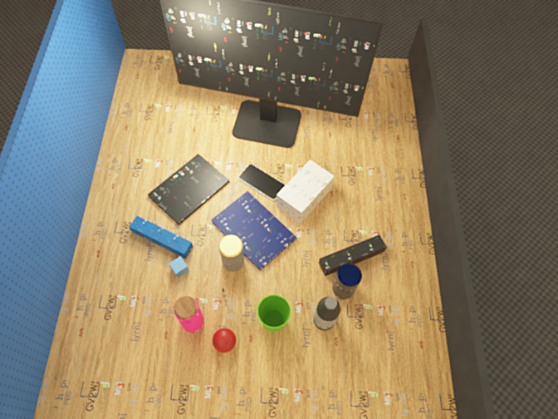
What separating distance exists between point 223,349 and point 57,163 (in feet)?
2.206

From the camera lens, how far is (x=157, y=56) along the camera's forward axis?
180.1cm

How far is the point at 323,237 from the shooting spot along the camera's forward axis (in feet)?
4.805

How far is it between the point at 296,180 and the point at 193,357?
595mm

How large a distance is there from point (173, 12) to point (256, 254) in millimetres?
720

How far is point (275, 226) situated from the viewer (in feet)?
4.794

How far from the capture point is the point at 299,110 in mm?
1682

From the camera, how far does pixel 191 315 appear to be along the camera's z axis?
3.909 ft

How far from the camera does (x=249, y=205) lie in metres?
1.493

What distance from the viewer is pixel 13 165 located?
1.071 metres

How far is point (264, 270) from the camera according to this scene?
140.8 cm

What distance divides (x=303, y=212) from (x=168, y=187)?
44.1cm

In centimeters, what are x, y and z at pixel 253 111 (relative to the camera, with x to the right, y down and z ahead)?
(-8.9, -34.3, 167.5)

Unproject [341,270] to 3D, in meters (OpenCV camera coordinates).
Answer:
(0.169, 0.165, 1.285)

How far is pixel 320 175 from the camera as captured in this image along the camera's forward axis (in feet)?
4.843

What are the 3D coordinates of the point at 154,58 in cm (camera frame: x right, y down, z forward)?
(-46.9, -56.9, 179.6)

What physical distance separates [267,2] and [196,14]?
0.701ft

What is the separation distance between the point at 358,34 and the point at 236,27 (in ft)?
1.099
